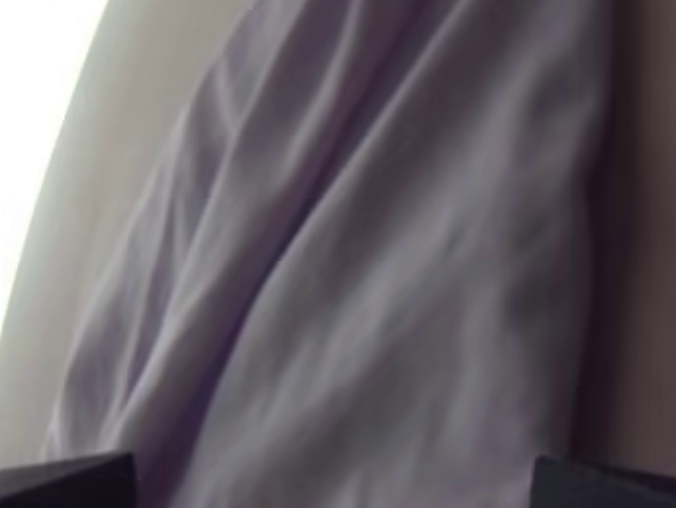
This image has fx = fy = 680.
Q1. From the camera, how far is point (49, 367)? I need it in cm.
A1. 34.3 cm

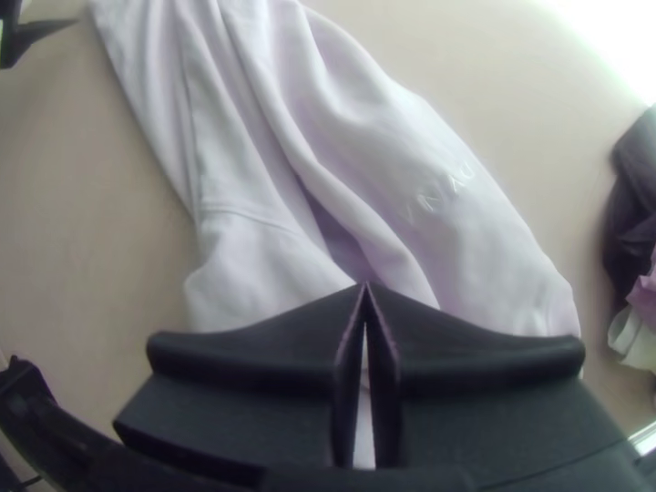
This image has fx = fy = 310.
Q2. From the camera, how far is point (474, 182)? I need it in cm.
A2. 15.4 cm

